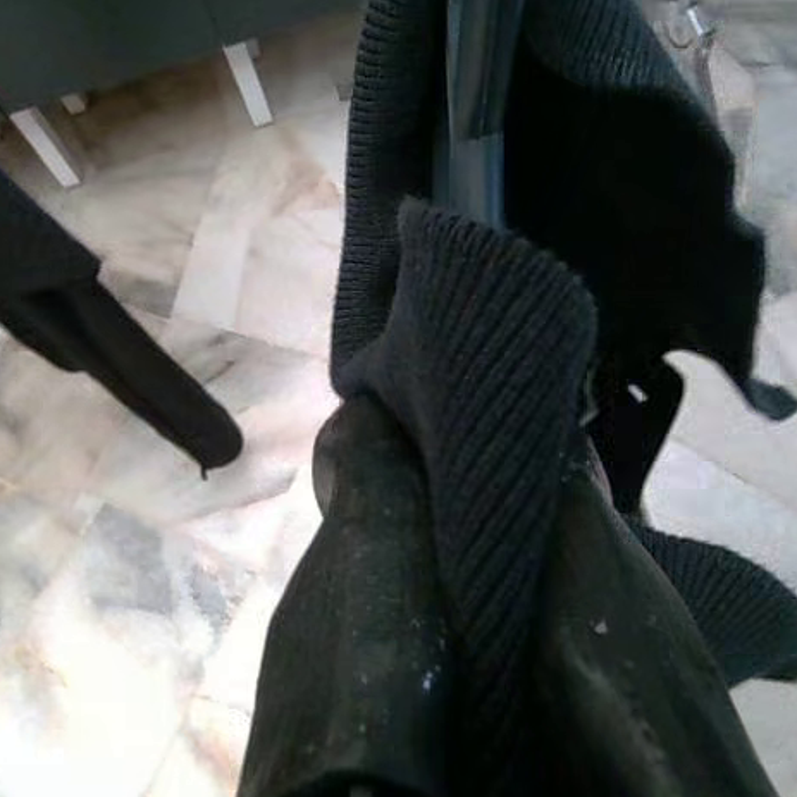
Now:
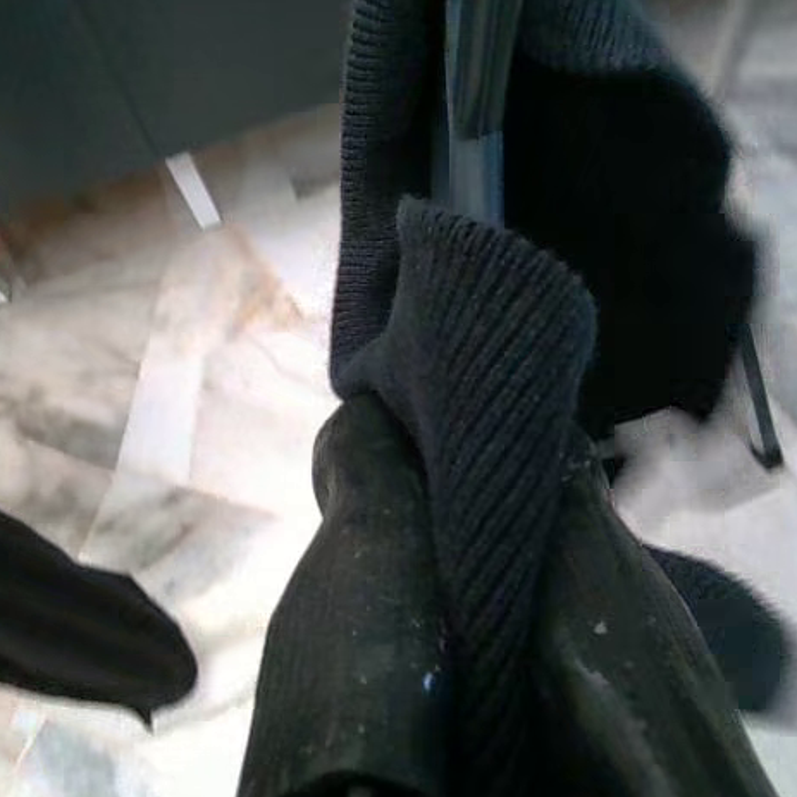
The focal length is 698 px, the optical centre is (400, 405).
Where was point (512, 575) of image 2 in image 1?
on the gripper
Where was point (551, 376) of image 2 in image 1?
on the gripper
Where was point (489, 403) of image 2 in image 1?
on the gripper
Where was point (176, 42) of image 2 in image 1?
out of view
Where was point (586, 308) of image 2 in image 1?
on the gripper
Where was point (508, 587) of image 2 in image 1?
on the gripper
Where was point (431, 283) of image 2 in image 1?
on the gripper
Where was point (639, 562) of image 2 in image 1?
on the gripper
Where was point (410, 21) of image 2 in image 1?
on the gripper
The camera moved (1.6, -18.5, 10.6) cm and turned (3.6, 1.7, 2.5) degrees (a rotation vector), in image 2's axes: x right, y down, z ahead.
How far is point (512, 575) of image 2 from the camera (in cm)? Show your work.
Same point in image 1: it moves with the camera, so can't triangulate
Depth by eye ≈ 5.7 cm
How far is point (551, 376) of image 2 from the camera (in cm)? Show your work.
Same point in image 1: it moves with the camera, so can't triangulate
Depth by eye ≈ 6.0 cm
